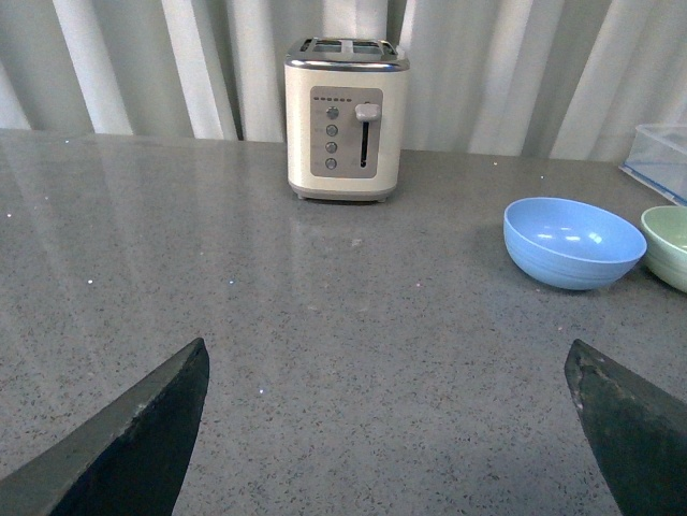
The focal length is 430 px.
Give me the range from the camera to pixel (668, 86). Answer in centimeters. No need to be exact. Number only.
71
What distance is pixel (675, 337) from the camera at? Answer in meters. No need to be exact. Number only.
0.38
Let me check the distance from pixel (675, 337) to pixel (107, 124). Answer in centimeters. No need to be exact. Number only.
92
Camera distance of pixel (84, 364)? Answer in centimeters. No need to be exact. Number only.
32
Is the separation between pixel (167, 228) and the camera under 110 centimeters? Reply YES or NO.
YES
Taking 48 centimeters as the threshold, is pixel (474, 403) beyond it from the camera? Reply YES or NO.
NO
